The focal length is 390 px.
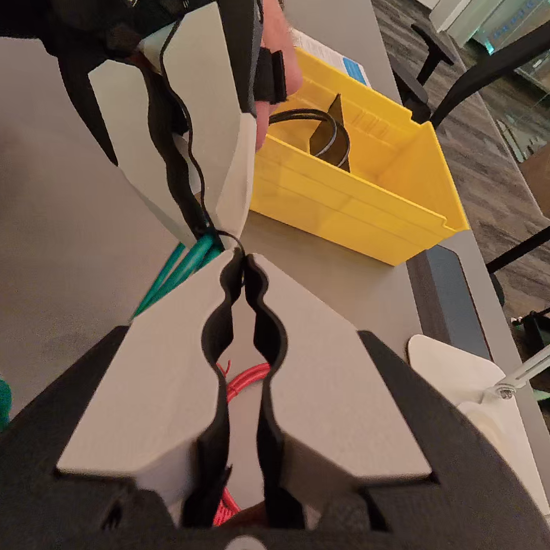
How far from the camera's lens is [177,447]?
6.5 cm

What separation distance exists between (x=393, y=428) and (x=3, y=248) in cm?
32.4

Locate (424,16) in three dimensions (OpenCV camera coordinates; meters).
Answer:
(1.649, -2.896, 4.727)

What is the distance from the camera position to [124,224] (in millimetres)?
360

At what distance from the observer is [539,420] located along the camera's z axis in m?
0.515

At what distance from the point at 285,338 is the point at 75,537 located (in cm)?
5.6

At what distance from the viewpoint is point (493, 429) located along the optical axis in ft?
1.451

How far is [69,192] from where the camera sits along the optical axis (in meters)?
0.349

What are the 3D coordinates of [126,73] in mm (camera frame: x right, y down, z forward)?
(-63, -83, 162)

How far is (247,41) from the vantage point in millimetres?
149

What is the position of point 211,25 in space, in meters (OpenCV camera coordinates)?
(-0.025, -0.093, 0.151)

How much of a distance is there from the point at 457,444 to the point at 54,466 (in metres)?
0.069

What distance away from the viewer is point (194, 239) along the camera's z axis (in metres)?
0.169

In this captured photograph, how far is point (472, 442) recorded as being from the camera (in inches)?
2.79

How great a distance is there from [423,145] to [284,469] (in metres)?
0.589

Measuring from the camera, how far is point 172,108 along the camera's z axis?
0.175 metres
